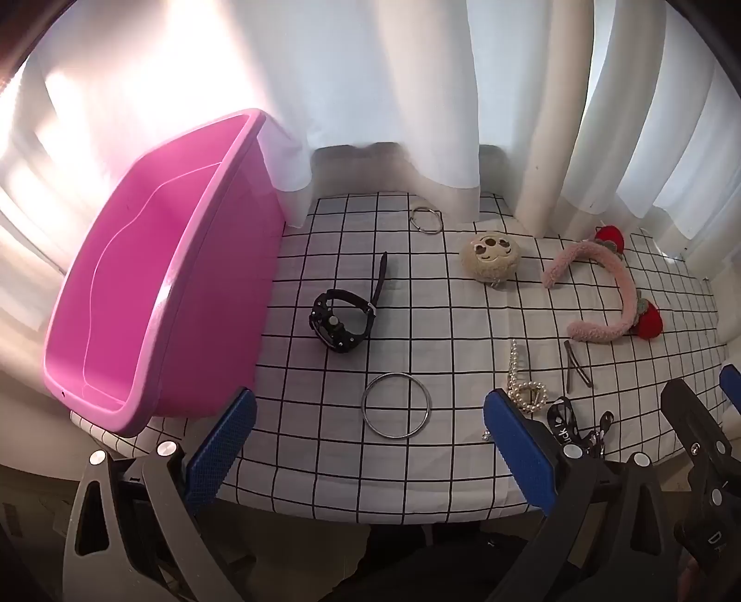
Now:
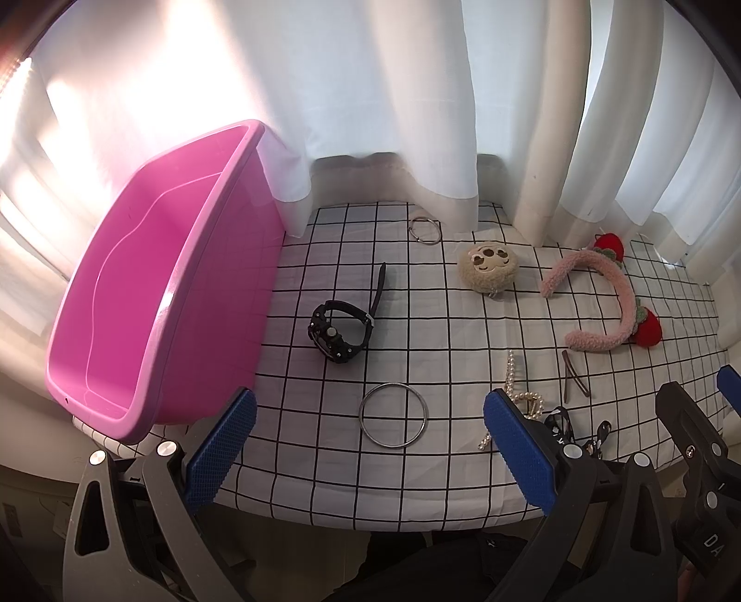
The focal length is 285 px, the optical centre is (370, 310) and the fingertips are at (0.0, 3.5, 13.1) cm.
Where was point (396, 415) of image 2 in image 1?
[399, 405]
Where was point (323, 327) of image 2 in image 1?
[324, 316]
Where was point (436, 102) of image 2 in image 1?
[439, 94]
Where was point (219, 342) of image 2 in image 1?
[219, 332]
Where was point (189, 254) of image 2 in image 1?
[187, 244]
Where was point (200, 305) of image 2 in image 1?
[199, 295]
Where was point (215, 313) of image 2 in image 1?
[214, 303]
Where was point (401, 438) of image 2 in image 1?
[404, 429]
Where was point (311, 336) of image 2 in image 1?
[312, 326]
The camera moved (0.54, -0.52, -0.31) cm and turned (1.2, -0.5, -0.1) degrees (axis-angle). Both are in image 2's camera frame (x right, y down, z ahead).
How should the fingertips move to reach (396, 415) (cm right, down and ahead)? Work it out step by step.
Match in image 1: (399, 405)
Lens distortion: small
Corrected for the turn = (399, 405) rotated by (-1.2, 0.5, 0.1) degrees = (402, 412)
Shift in x = 402 - 396 = 6 px, too small to triangulate
Estimated depth ≈ 29.2 cm
Right of the camera ≈ 2.8 cm
Down from the camera ≈ 11.3 cm
Offset = (right, down, depth) - fingertips = (2.8, 11.3, 29.2) - (0.0, 3.5, 13.1) = (2.8, 7.8, 16.1) cm
Between the fingers? no
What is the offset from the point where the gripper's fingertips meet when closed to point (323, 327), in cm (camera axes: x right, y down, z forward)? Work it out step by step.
Match in image 1: (324, 316)
Lens distortion: small
Corrected for the turn = (324, 316) rotated by (-1.2, 0.5, 0.1) degrees = (327, 322)
Shift in y = 322 - 327 = -5 px, too small to triangulate
Estimated depth ≈ 28.5 cm
Right of the camera = (x - centre x) · depth / focal length = (323 - 370) · 28.5 / 285 = -4.7 cm
Down from the camera = (y - centre y) · depth / focal length = (327 - 310) · 28.5 / 285 = 1.7 cm
Offset = (right, down, depth) - fingertips = (-4.7, 1.7, 28.5) - (0.0, 3.5, 13.1) = (-4.7, -1.8, 15.4) cm
Between the fingers? no
